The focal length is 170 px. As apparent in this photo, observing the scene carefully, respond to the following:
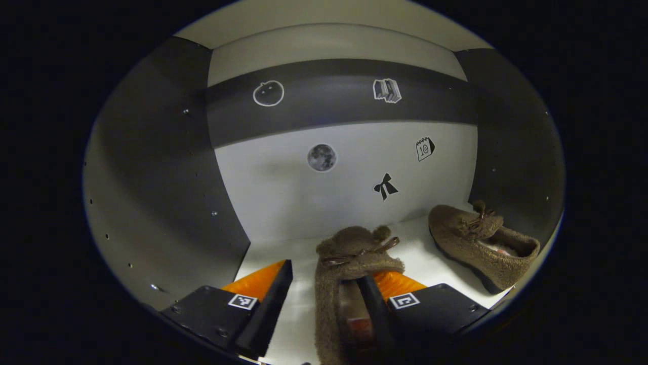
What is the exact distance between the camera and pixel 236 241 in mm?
227

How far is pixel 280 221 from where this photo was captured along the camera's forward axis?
0.860 feet

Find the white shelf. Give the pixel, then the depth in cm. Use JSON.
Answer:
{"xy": [298, 263], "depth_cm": 22.6}

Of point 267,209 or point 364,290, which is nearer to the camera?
point 364,290

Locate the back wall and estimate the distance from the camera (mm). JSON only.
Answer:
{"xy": [304, 192], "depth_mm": 241}

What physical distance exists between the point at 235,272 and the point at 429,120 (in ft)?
1.341

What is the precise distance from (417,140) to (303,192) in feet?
0.656

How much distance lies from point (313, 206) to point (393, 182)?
133 millimetres

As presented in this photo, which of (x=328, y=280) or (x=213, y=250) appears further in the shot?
(x=213, y=250)

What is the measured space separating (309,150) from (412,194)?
0.633ft

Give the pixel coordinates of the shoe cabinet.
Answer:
(152, 167)

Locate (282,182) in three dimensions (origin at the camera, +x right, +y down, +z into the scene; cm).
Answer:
(-5.9, -0.6, 23.2)

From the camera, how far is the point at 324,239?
0.905ft

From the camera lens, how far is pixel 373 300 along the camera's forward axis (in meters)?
0.071

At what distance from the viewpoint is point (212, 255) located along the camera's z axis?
157mm

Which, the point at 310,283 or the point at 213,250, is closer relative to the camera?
the point at 213,250

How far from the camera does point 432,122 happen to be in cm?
19.9

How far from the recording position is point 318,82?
17.5 cm

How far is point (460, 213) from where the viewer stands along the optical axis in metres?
0.167

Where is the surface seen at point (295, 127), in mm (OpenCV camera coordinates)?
(-37, -88, 201)
